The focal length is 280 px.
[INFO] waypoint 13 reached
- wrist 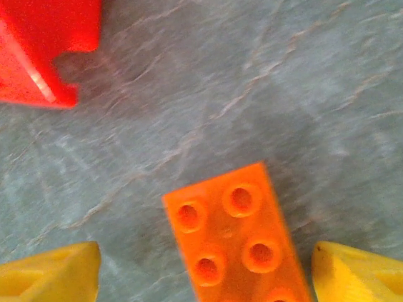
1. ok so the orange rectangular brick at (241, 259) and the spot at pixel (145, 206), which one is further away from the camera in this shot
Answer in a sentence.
The more distant is the spot at pixel (145, 206).
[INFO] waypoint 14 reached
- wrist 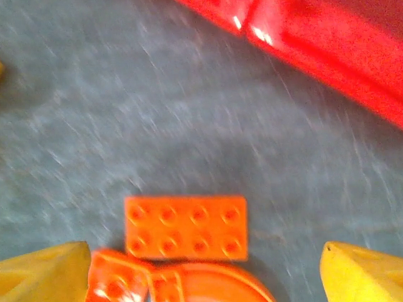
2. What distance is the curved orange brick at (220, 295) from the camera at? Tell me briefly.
13.9 centimetres from the camera.
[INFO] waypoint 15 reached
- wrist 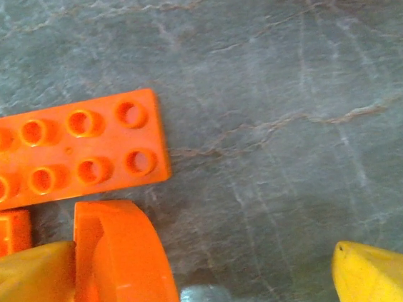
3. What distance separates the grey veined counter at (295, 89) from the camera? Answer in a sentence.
Its depth is about 10.0 centimetres.
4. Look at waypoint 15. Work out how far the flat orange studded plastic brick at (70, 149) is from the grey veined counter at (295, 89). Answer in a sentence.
That's roughly 8.1 centimetres.
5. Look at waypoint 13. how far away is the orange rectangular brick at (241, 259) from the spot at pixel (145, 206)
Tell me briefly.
~4.5 centimetres
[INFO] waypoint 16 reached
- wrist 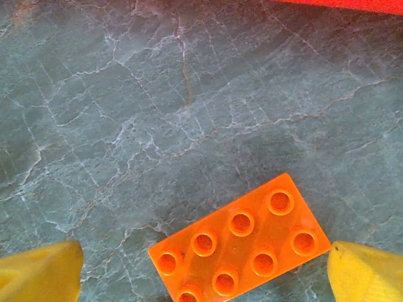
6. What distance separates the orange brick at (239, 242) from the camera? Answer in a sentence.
It's about 10.2 centimetres away.
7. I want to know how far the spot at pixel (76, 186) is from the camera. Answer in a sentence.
The spot at pixel (76, 186) sits about 13.1 centimetres away.
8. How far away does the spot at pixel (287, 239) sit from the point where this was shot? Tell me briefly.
Estimated at 9.9 centimetres.
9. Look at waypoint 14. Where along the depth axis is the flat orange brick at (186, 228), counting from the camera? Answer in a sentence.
The camera is 14.2 centimetres from the flat orange brick at (186, 228).
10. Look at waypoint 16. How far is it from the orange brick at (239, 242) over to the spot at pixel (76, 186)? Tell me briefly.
Around 8.0 centimetres, point to point.
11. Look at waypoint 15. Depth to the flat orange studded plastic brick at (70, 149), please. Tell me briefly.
9.3 centimetres, roughly.
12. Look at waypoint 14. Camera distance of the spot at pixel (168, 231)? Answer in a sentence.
I'd say 14.4 centimetres.
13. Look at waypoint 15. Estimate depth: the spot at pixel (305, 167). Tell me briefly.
Maybe 10.0 centimetres.
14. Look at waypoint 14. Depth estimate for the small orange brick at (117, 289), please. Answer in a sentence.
It's 14.4 centimetres away.
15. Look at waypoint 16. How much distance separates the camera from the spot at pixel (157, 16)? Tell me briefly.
12.7 centimetres.
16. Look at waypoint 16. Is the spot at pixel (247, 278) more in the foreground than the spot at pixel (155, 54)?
yes
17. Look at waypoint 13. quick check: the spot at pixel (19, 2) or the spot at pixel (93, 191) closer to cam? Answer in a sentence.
The spot at pixel (19, 2) is nearer.
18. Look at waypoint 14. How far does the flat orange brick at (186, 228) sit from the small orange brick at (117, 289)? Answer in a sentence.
My estimate is 4.8 centimetres.
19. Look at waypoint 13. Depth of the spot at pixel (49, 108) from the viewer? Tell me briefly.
11.8 centimetres or so.
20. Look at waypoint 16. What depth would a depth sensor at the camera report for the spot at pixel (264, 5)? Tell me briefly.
11.7 centimetres, roughly.
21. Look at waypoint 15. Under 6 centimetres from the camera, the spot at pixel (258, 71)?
no
